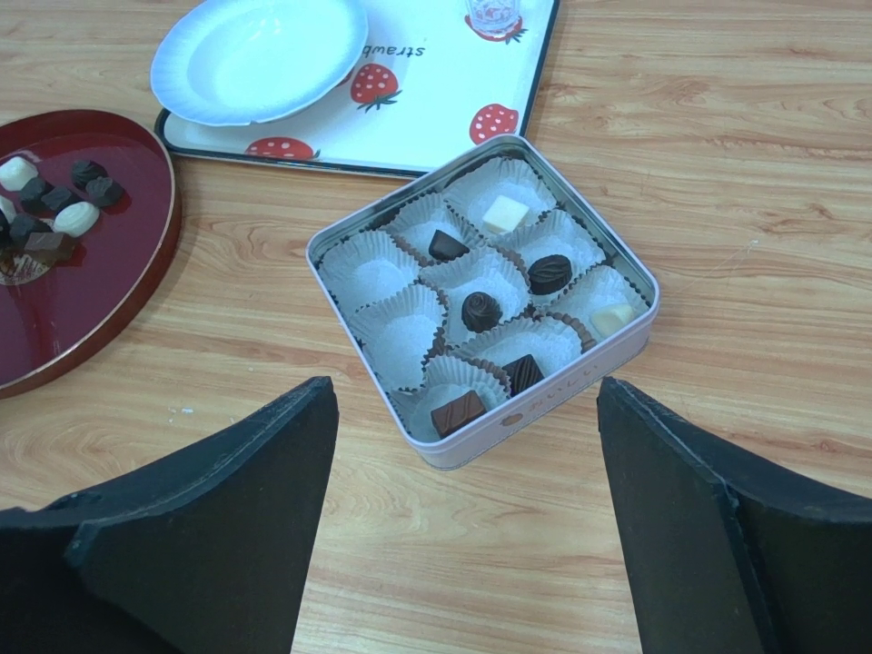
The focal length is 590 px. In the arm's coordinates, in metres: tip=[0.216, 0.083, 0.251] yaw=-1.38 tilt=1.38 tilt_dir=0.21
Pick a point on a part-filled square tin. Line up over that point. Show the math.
Part-filled square tin: at (536, 398)
Going straight down, the gripper lands at: (517, 537)
Error right in the picture ≈ 0.017 m
Error up in the picture ≈ 0.074 m
Picture right, in the arm's axes = (cos(yaw), sin(yaw)) = (cos(-1.38), sin(-1.38)) = (0.190, -0.982)
Picture up, in the arm's axes = (-sin(yaw), cos(yaw)) = (0.982, 0.190)
Move = error right * picture right + error up * picture up = 0.017 * (0.190, -0.982) + 0.074 * (0.982, 0.190) = (0.076, -0.003) m
Target = tip + move = (0.216, 0.083) + (0.076, -0.003) = (0.292, 0.080) m
Length of the move = sqrt(0.076^2 + (-0.003)^2) = 0.076 m
Lined up already (within 0.02 m)? 0.076 >= 0.02, so no
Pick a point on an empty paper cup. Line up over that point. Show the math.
Empty paper cup: at (366, 265)
Going straight down, the gripper lands at: (517, 537)
Error right in the picture ≈ -0.104 m
Error up in the picture ≈ 0.193 m
Picture right, in the arm's axes = (cos(yaw), sin(yaw)) = (cos(-1.38), sin(-1.38)) = (0.190, -0.982)
Picture up, in the arm's axes = (-sin(yaw), cos(yaw)) = (0.982, 0.190)
Move = error right * picture right + error up * picture up = -0.104 * (0.190, -0.982) + 0.193 * (0.982, 0.190) = (0.170, 0.139) m
Target = tip + move = (0.216, 0.083) + (0.170, 0.139) = (0.386, 0.222) m
Length of the move = sqrt(0.170^2 + 0.139^2) = 0.220 m
Lined up already (within 0.02 m)? 0.220 >= 0.02, so no
